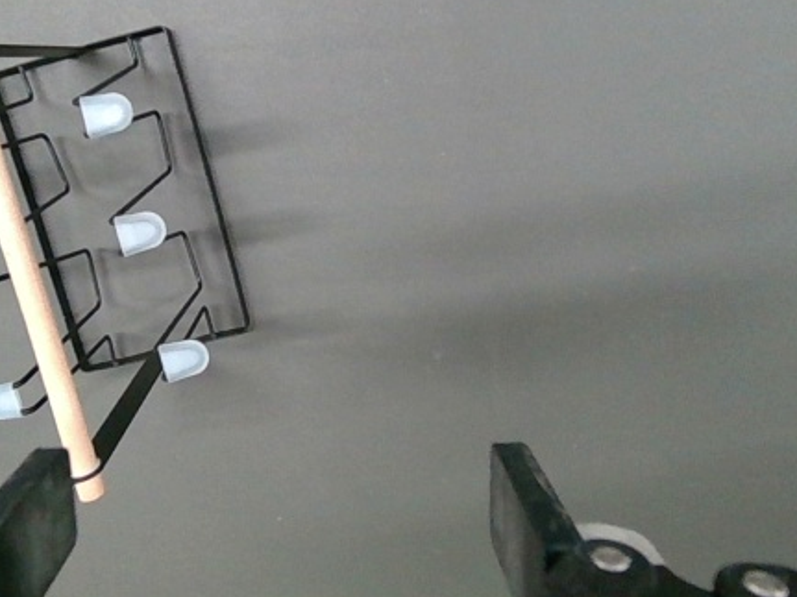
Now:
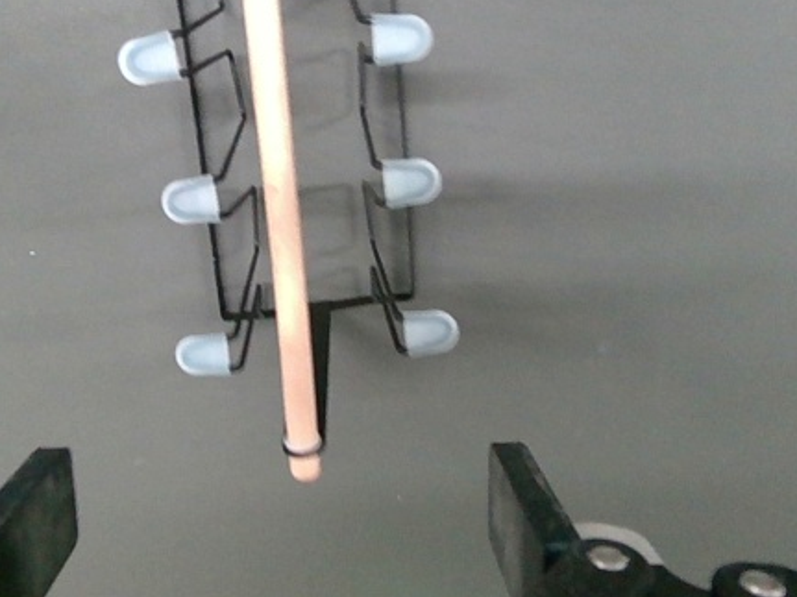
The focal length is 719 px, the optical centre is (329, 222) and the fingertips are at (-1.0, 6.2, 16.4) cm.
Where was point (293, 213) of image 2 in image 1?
[32, 273]
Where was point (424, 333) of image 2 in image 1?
[180, 361]
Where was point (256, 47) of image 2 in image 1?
out of view
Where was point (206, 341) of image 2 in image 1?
out of view
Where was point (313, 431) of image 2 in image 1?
[91, 456]
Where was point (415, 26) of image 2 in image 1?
[117, 102]
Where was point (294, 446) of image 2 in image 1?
[76, 472]
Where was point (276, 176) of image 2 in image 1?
[7, 242]
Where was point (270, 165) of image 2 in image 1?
[2, 235]
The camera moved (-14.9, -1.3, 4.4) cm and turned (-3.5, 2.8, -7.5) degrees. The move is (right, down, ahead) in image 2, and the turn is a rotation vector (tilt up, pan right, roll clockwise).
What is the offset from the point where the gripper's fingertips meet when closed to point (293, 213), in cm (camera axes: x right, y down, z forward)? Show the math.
Match in image 1: (32, 273)
Lens distortion: small
Corrected for the turn = (32, 273) rotated by (3.5, -2.8, 7.5) degrees = (-11, 187)
Parallax in x = -11 − 293 = -304 px
Pixels from centre = -11 − 329 = -340 px
Depth = (focal length × move right − pixels from centre × move ahead) / parallax = (719 × (-14.9) − (-340) × 4.4) / (-304) = (-10713.1 − (-1496)) / (-304) = -9217.1 / (-304) = 30.3 cm
Right of the camera = (x − centre x) × depth / focal length = (293 − 329) × 30.3 / 719 = -1.5 cm
Down from the camera = (y − centre y) × depth / focal length = (213 − 222) × 30.3 / 719 = -0.4 cm
Offset = (right, down, depth) − fingertips = (-1.5, -0.4, 30.3) − (-1.0, 6.2, 16.4) = (-0.5, -6.6, 13.9) cm
Is that point where the fingertips would close? no
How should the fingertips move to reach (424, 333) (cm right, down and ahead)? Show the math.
Match in image 1: (180, 361)
Lens distortion: small
Corrected for the turn = (180, 361) rotated by (3.5, -2.8, 7.5) degrees = (130, 295)
Parallax in x = 130 − 424 = -294 px
Pixels from centre = 130 − 329 = -199 px
Depth = (focal length × move right − pixels from centre × move ahead) / parallax = (719 × (-14.9) − (-199) × 4.4) / (-294) = (-10713.1 − (-875.6)) / (-294) = -9837.5 / (-294) = 33.5 cm
Right of the camera = (x − centre x) × depth / focal length = (424 − 329) × 33.5 / 719 = 4.4 cm
Down from the camera = (y − centre y) × depth / focal length = (333 − 222) × 33.5 / 719 = 5.2 cm
Offset = (right, down, depth) − fingertips = (4.4, 5.2, 33.5) − (-1.0, 6.2, 16.4) = (5.4, -1.0, 17.1) cm
Is that point where the fingertips would close? no
